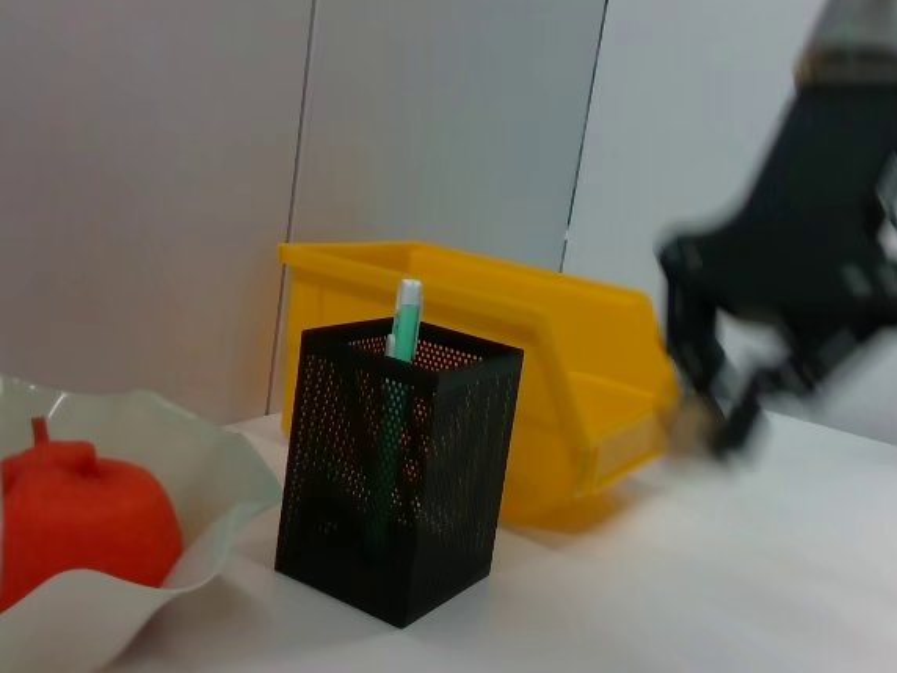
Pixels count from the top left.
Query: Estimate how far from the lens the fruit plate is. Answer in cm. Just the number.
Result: 29.7
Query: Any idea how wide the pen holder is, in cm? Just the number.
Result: 9.7
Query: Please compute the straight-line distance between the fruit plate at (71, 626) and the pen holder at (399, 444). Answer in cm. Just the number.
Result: 13.4
